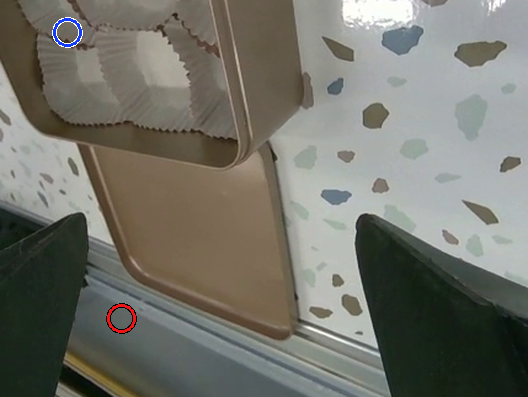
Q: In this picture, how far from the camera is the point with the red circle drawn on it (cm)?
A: 56.3
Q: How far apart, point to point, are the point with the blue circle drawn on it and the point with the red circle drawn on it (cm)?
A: 36.7
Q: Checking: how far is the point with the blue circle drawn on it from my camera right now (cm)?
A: 29.2
